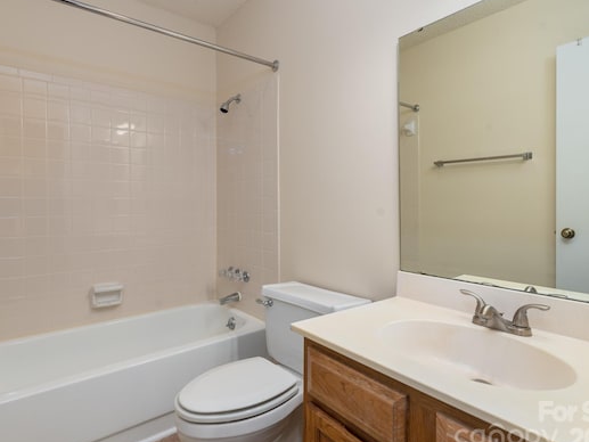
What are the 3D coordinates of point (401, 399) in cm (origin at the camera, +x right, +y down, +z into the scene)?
(24, 39, 71)

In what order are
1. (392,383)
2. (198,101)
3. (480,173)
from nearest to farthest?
(392,383) < (480,173) < (198,101)

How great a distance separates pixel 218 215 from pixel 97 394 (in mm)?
1434

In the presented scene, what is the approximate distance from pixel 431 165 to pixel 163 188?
1.84m

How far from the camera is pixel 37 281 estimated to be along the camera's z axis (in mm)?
1903

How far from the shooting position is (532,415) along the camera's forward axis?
552 mm

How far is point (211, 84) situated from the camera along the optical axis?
8.45ft

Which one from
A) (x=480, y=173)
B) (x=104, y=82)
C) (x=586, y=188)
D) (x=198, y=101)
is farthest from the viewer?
(x=198, y=101)

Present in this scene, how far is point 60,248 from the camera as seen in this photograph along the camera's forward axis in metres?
1.97

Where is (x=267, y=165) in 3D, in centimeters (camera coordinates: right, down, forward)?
(-17, -35, 206)

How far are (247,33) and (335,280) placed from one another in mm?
1751

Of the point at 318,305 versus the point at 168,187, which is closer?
the point at 318,305

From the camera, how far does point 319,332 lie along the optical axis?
93cm

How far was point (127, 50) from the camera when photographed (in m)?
2.19

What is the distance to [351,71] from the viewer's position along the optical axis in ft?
4.95

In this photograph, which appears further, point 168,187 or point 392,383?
point 168,187

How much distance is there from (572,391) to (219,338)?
5.30 feet

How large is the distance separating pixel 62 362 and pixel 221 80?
218cm

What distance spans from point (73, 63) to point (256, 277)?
175 cm

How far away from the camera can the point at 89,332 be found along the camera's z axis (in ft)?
6.56

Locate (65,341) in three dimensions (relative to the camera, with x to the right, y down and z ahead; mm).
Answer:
(-1370, 720, 1922)

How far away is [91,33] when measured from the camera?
6.75ft

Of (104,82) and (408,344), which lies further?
(104,82)
